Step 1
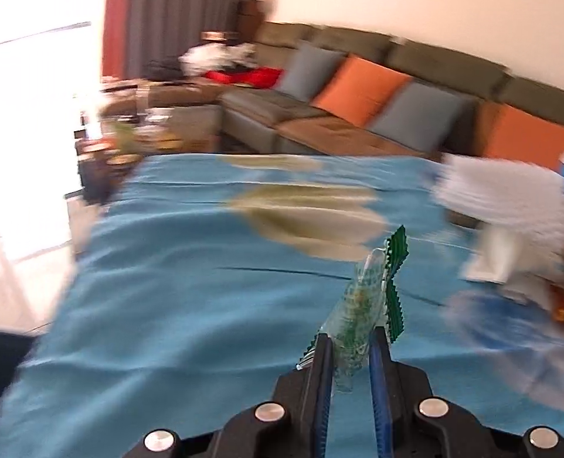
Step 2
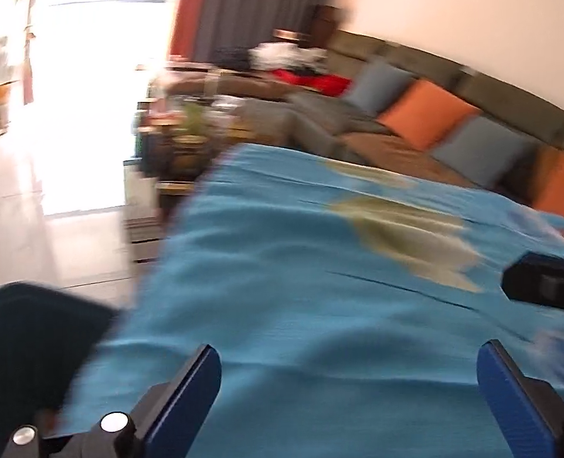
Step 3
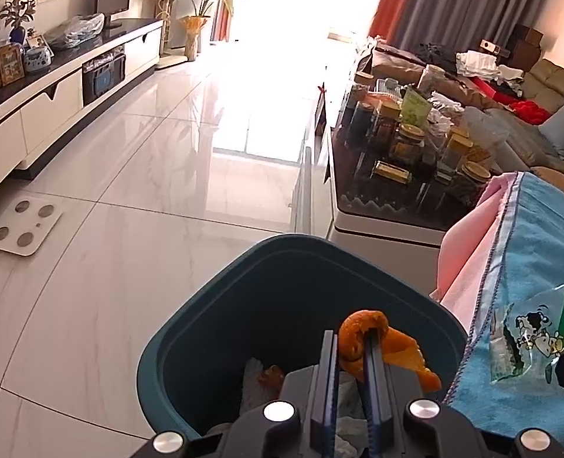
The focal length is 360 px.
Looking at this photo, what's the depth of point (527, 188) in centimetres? 32.2 centimeters
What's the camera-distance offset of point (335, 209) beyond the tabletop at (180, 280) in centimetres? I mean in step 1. 10.5 centimeters
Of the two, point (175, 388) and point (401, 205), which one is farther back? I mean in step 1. point (401, 205)
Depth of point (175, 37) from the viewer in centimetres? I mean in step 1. 301.0 centimeters
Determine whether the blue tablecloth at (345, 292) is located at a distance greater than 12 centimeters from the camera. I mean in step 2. yes
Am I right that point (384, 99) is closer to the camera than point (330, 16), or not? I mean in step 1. yes
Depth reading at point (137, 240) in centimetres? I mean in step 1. 30.1 centimeters
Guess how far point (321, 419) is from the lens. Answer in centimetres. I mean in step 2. 14.0 centimeters
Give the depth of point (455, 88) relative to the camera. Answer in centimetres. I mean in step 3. 197.0 centimeters
